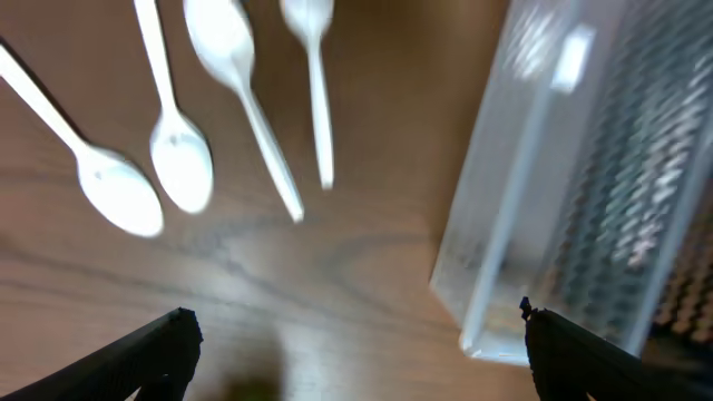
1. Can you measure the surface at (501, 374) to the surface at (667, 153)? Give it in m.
0.231
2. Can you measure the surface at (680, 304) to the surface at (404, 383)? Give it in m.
0.254
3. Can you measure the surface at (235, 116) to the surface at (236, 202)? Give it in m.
0.062
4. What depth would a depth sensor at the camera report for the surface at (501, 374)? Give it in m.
0.338
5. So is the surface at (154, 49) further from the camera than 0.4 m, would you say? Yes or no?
no
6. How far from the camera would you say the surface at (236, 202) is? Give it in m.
0.265
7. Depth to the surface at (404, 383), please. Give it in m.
0.318
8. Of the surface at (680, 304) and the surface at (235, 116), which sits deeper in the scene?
surface at (680, 304)
